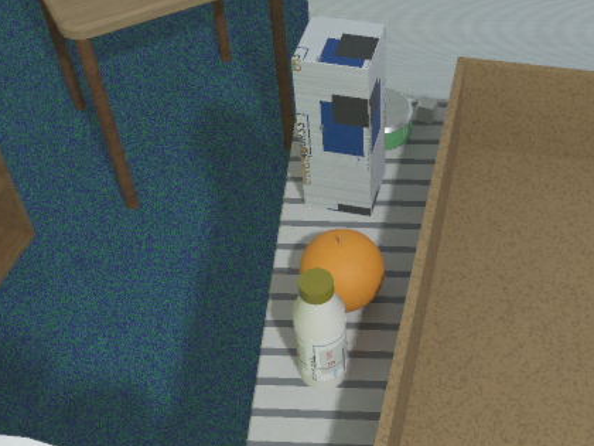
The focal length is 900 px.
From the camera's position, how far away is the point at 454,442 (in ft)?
2.555

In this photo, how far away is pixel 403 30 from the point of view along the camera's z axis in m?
1.314

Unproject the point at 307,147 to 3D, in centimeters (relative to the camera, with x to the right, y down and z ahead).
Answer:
(1.2, -7.7, 93.2)

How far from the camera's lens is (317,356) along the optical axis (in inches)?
31.20

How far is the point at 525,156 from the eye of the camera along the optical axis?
1025 mm

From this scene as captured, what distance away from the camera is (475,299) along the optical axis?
0.887 meters

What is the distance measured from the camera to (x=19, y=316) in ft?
5.898

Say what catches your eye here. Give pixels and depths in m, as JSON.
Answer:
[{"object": "bottle", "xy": [320, 330], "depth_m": 0.766}, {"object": "box", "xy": [341, 112], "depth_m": 0.885}]

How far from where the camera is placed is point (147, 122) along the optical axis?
2.177 metres

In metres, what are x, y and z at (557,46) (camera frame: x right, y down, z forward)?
(0.381, -0.258, 1.303)

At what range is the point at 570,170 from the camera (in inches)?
39.51
